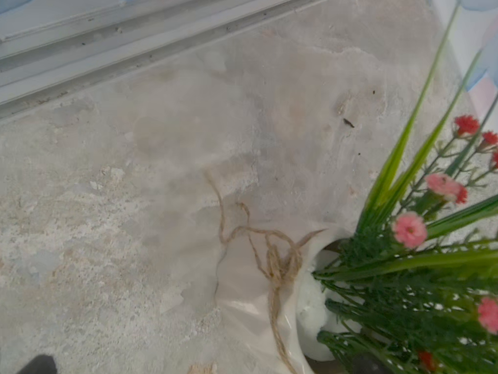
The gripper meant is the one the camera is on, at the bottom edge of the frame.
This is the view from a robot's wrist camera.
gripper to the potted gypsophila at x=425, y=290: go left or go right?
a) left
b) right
b)
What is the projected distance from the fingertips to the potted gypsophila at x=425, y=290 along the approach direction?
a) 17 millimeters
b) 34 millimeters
b)
